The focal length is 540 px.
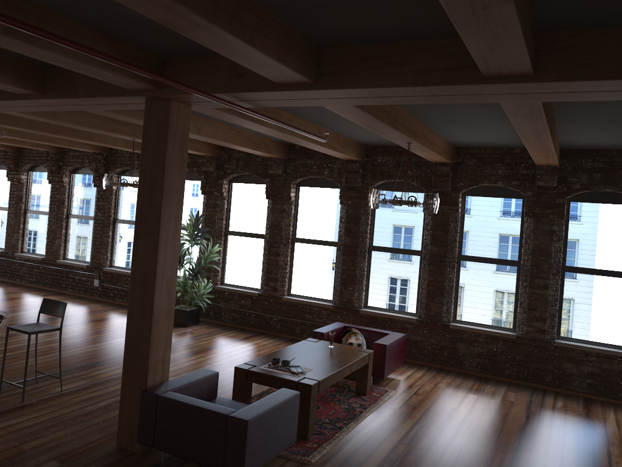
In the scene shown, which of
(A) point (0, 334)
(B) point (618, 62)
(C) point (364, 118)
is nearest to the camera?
(B) point (618, 62)

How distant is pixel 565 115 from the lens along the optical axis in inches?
215

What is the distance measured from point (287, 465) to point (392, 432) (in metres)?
1.39

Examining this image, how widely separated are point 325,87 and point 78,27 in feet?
5.87

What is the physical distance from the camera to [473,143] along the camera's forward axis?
307 inches

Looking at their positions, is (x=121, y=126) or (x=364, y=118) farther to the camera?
(x=121, y=126)

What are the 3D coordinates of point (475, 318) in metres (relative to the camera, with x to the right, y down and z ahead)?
(2.51, 1.67, 8.22)

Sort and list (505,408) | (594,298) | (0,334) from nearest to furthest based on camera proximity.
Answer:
1. (505,408)
2. (594,298)
3. (0,334)

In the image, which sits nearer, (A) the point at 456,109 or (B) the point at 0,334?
(A) the point at 456,109

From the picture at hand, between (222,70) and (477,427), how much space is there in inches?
182

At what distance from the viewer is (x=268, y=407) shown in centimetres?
435

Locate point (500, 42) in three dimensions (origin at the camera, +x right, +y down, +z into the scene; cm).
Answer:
(96, -84, 271)

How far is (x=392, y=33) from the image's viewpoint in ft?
11.4

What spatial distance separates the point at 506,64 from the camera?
3.06 m

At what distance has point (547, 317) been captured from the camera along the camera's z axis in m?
7.62

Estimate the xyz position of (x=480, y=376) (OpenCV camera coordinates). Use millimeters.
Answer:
(2506, 2478, 7941)

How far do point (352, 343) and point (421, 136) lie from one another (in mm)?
2835

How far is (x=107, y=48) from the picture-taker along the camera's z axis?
4.02 metres

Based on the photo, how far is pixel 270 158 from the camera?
9.52 metres

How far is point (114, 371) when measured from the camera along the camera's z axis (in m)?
6.82

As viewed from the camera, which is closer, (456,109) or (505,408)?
(456,109)

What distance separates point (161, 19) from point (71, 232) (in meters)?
10.7

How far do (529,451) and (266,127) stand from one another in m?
4.36
